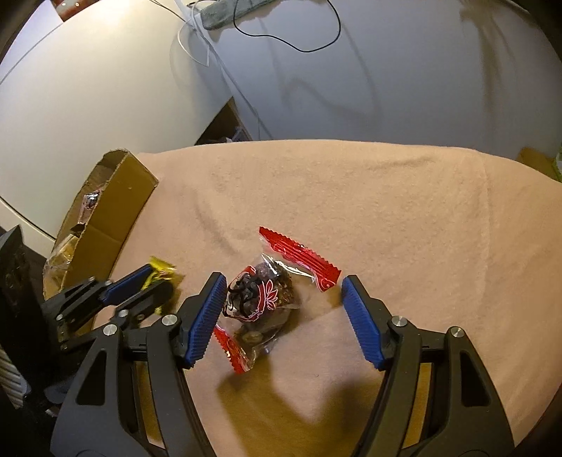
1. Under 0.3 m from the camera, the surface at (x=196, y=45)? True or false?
false
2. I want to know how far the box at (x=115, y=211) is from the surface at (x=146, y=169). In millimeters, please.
67 mm
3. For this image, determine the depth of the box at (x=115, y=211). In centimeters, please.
20 cm
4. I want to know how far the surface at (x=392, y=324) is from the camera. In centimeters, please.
7 cm
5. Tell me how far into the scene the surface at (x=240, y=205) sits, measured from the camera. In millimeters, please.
177 mm
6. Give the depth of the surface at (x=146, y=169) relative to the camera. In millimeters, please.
233 mm
